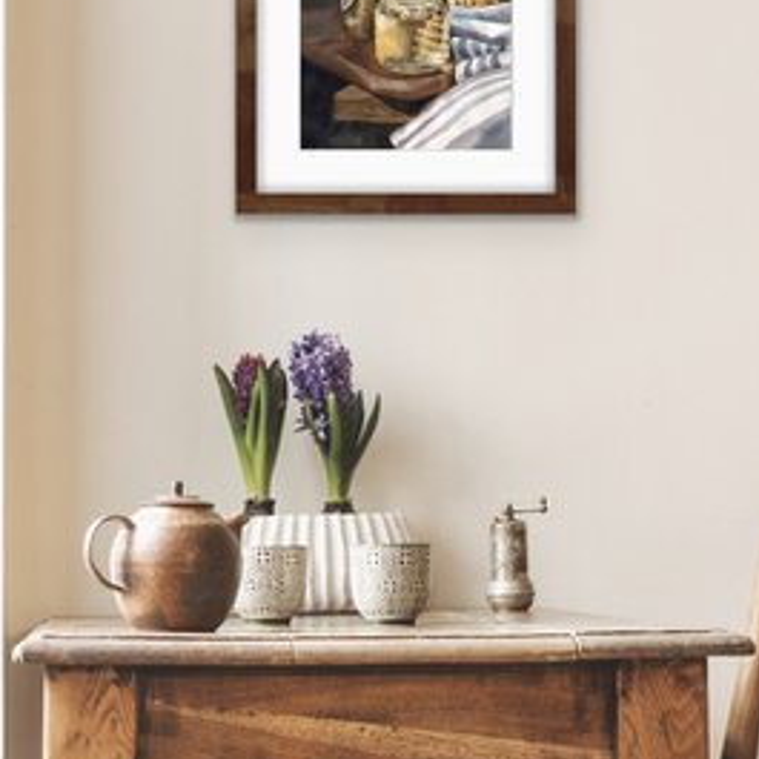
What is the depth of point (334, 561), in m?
2.119
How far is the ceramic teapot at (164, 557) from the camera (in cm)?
176.9
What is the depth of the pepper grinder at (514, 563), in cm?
210.2
